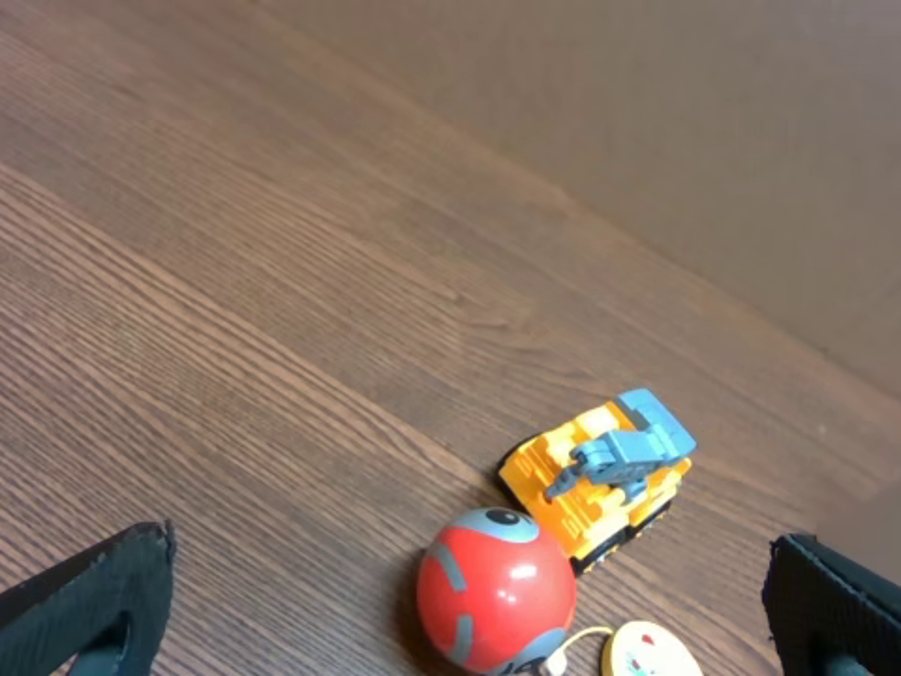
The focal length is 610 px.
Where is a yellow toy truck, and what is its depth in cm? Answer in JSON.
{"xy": [594, 472], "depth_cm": 22.2}
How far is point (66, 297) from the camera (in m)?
0.272
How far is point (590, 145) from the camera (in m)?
0.565
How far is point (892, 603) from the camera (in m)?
0.070
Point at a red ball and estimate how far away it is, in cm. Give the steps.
Pixel: (498, 579)
Opposite edges: (417, 591), (575, 591)
Apparent size = 575 - 417 = 158 px
True size ≈ 5.6 cm
Distance = focal length * true size / apparent size = 610 * 5.6 / 158 = 21.6 cm
